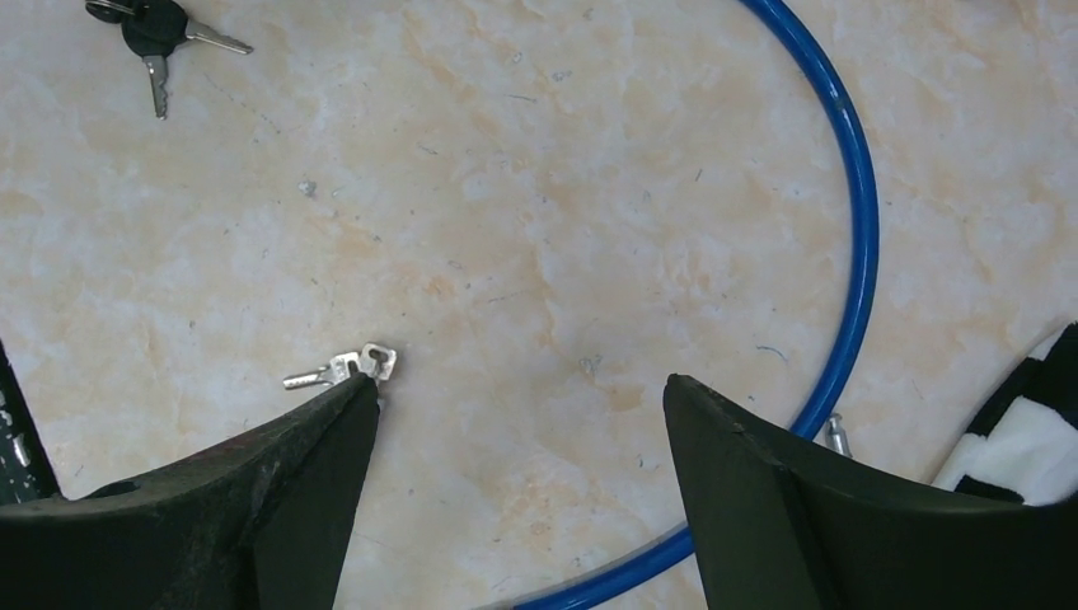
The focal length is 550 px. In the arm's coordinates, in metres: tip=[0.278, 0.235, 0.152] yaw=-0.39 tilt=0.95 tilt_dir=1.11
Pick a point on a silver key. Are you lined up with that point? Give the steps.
Silver key: at (200, 32)
Going straight down, the gripper lands at: (502, 368)
Error right in the image ≈ -0.156 m
Error up in the image ≈ 0.171 m
Image right, in the arm's axes = (cos(yaw), sin(yaw)) = (cos(-0.39), sin(-0.39)) = (0.925, -0.380)
Image up, in the arm's axes = (-sin(yaw), cos(yaw)) = (0.380, 0.925)
Move = error right * image right + error up * image up = -0.156 * (0.925, -0.380) + 0.171 * (0.380, 0.925) = (-0.079, 0.217) m
New position = tip + move = (0.278, 0.235) + (-0.079, 0.217) = (0.199, 0.452) m
Distance to move = sqrt((-0.079)^2 + 0.217^2) = 0.231 m
Lined up (within 0.02 m)? 0.231 >= 0.02, so no
